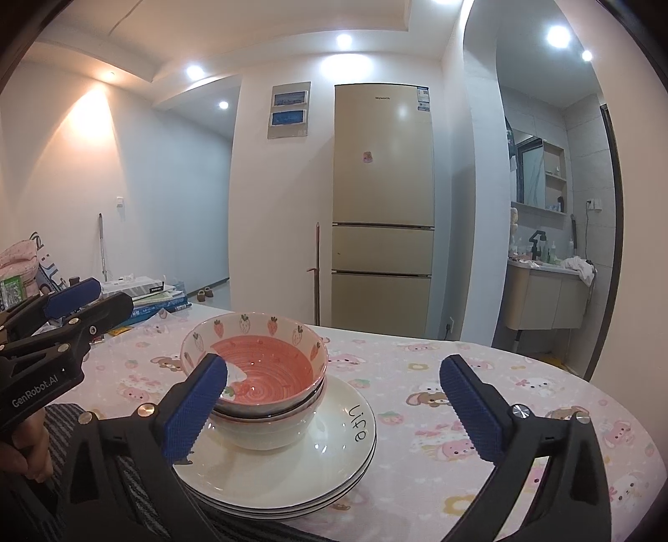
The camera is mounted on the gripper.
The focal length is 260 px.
Which is farther away in this picture, the strawberry bowl at column 267, row 358 or the pink cartoon-print tablecloth at column 400, row 382? Return JSON. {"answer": "pink cartoon-print tablecloth"}
how much further is point column 293, row 136 than point column 469, row 82 from the cam
(Unit: centimeters) Return JSON. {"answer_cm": 65.6}
Checking: how far is point column 155, row 411 from my camera right now in centimeters? Return JSON. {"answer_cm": 5.8}
depth check: point column 251, row 357 vs point column 439, row 96, which is farther
Return JSON. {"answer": "point column 439, row 96"}
